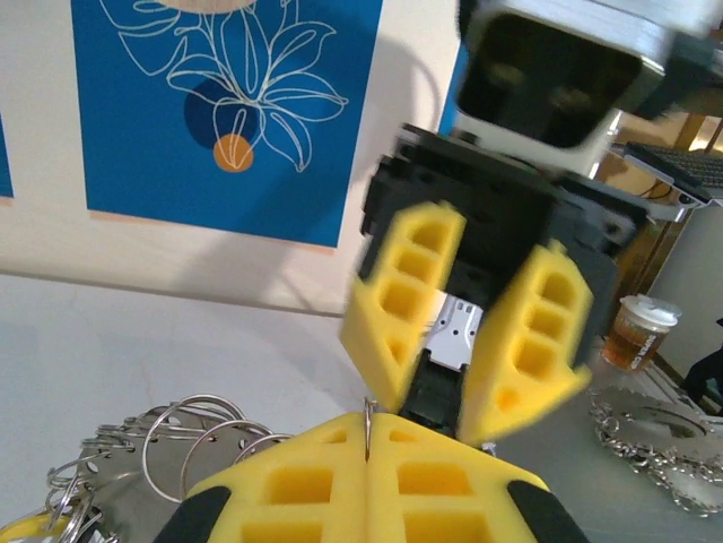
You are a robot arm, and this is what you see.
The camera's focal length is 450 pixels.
Say the depth of the spot at pixel (242, 464). I need it in m.
=> 0.071 m.
From where this photo was taken, how far away is the spot at pixel (534, 404), in m?
=> 0.123 m.
Depth reading at the spot at pixel (581, 275), in m?
=> 0.137 m.
Camera distance of the spot at pixel (688, 523), in m?
=> 0.550 m.
How far is the spot at pixel (581, 275) from the spot at pixel (688, 523), in m?
=> 0.619 m.
